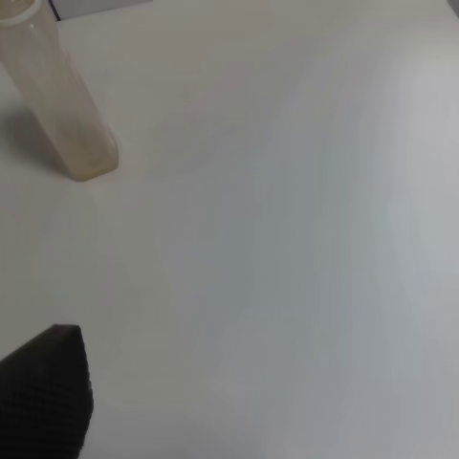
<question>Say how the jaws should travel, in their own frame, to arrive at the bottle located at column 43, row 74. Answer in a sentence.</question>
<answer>Go 0.188 metres to the left, 0.021 metres up and 0.326 metres forward.</answer>
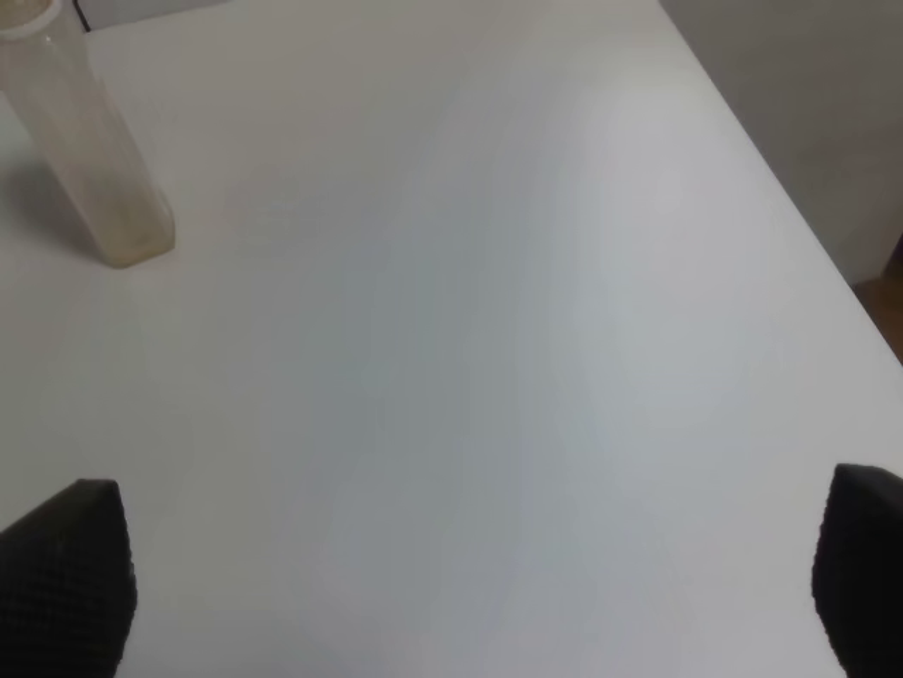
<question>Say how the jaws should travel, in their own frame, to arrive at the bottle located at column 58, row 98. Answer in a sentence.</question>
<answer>Go 0.188 metres to the left, 0.026 metres up and 0.322 metres forward.</answer>
